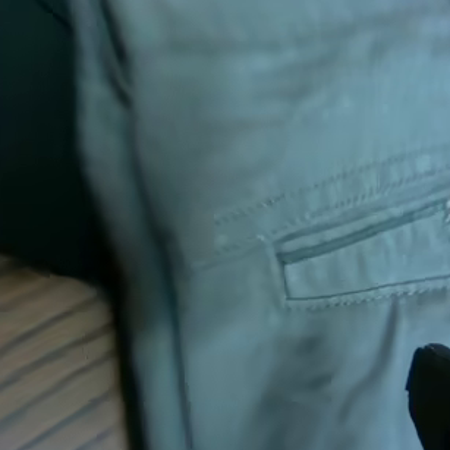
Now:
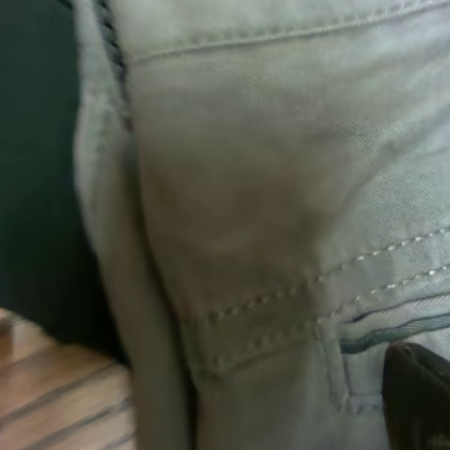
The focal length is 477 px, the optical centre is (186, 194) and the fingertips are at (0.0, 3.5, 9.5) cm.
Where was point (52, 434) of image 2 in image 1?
[49, 354]
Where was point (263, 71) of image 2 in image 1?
[216, 68]
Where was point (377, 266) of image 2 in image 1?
[297, 202]
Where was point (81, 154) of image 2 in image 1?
[84, 125]
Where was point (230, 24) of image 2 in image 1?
[196, 37]
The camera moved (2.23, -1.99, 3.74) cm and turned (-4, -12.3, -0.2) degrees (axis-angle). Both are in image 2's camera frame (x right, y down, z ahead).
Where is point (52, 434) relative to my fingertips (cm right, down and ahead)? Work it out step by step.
In image 1: (49, 354)
Lens distortion: small
Without the rotation = (49, 354) rotated by (4, 12.3, 0.2) degrees = (156, 312)
Parallax in y = 312 − 434 = -122 px
Pixels from centre = 312 − 194 = 118 px
Depth = (focal length × move down − pixels from centre × move ahead) / parallax = (477 × (-1.99) − 118 × 3.74) / (-122) = (-949.23 − 441.32) / (-122) = -1390.55 / (-122) = 11.4 cm
Right of the camera = (x − centre x) × depth / focal length = (52 − 186) × 11.4 / 477 = -3.2 cm
Down from the camera = (y − centre y) × depth / focal length = (434 − 194) × 11.4 / 477 = 5.7 cm
From the fingertips = (right, down, depth) − fingertips = (-3.2, 5.7, 11.4) − (0.0, 3.5, 9.5) = (-3.2, 2.2, 1.9) cm
Between the fingers? no
